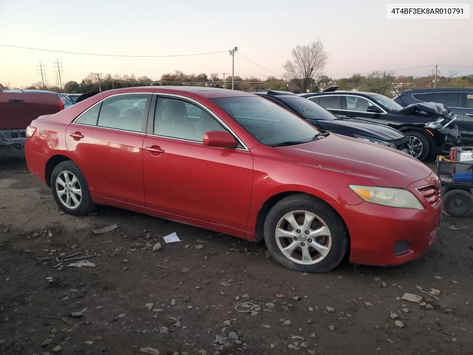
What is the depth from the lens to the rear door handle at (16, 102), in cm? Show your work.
Opposite edges: (8, 102), (25, 102)
Real size across the view ≈ 34.3 cm
Apparent size = 25 − 8 = 17 px
Focal length ≈ 390 px
Depth = focal length × real size ÷ apparent size = 390 × 34.3 ÷ 17 = 786.9 cm
